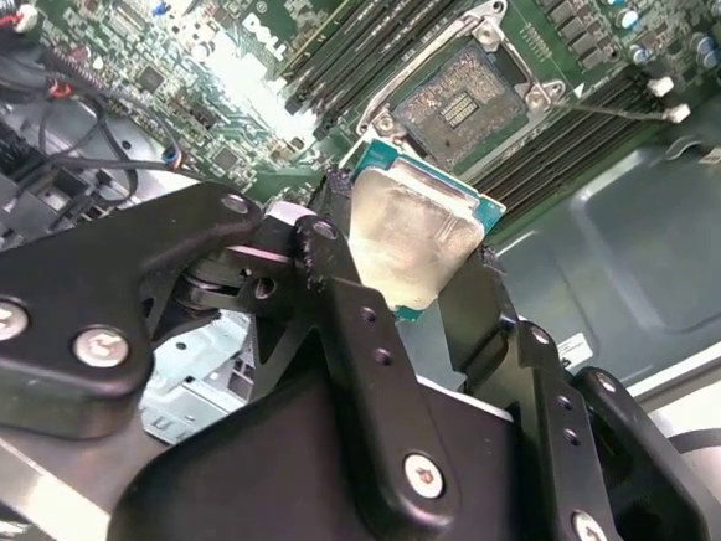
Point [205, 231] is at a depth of 9 centimetres.
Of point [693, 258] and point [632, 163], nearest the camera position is point [693, 258].
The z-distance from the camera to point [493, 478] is 8 centimetres.
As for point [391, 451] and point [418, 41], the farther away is point [418, 41].
